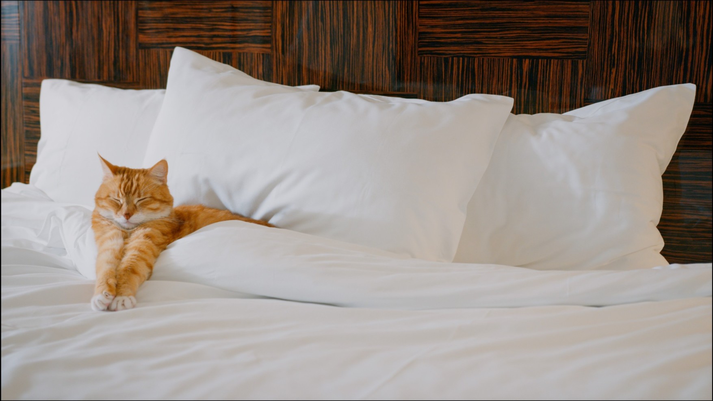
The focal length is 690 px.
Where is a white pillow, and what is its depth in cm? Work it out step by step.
Position in the image: (326, 156)
Opposite edges: (155, 127), (475, 182)
Size in pixels = √((475 - 155)² + (182 - 127)²) = 325 px
Physical size ≈ 60.0 cm
Distance = focal length · physical size / size in pixels = 690 · 60.0 / 325 = 127.4 cm
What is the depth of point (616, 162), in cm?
122.8
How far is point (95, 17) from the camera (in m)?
1.836
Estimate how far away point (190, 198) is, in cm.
135.1
